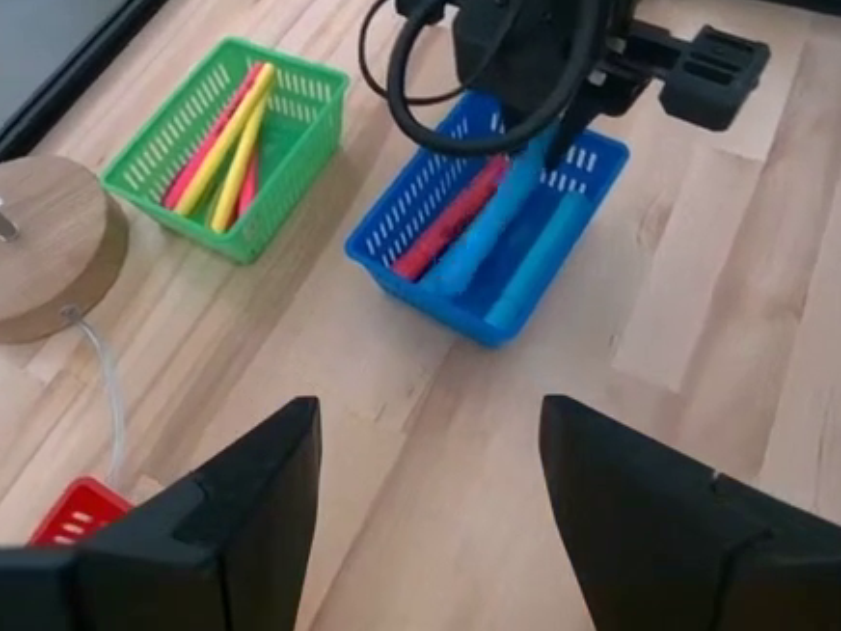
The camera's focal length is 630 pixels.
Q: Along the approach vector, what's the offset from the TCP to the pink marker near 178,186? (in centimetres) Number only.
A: 36.4
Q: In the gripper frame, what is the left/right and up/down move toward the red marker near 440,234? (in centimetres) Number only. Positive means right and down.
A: (2.9, 3.2)
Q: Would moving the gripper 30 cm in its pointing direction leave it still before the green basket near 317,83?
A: yes
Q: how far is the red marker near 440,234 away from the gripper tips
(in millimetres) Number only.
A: 315
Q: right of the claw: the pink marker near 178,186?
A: no
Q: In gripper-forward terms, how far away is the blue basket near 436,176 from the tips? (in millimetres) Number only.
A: 331
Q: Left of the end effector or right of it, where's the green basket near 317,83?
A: left
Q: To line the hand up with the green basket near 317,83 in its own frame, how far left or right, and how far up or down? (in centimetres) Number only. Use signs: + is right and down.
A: (-5.6, -6.3)
